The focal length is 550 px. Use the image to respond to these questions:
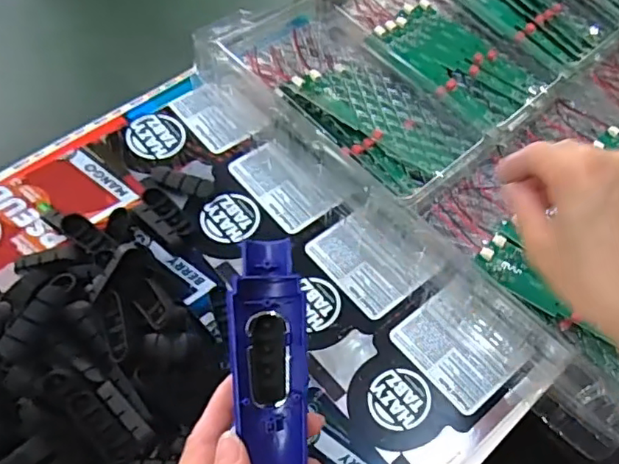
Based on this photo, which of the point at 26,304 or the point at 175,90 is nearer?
the point at 26,304

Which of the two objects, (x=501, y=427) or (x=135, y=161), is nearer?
(x=501, y=427)

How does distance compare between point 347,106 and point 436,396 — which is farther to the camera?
point 347,106

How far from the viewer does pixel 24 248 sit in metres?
0.449

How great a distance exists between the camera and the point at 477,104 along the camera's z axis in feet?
1.513

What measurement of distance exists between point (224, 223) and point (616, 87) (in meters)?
0.357

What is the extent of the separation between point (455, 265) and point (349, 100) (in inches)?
6.41

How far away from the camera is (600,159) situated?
255mm

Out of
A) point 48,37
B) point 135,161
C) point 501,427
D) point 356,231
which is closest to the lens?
point 501,427

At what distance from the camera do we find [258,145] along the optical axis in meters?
0.478

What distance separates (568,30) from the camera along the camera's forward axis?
51.4 centimetres

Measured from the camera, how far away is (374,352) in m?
0.386

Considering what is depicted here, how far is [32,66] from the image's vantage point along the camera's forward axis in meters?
0.668

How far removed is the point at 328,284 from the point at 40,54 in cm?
43.4

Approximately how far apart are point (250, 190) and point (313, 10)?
18.1 centimetres

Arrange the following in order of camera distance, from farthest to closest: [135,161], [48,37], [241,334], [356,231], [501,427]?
[48,37] → [135,161] → [356,231] → [501,427] → [241,334]

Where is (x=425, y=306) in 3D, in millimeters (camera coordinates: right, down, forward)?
(87, 56, 400)

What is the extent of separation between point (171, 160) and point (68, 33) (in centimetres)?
28.7

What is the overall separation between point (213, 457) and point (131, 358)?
10.7 centimetres

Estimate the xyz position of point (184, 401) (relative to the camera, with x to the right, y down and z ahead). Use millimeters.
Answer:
(-72, 104, 349)

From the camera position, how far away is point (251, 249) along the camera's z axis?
315mm

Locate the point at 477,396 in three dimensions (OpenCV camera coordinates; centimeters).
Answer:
(11.7, 11.5, 36.1)

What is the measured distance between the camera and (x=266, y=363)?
0.310m
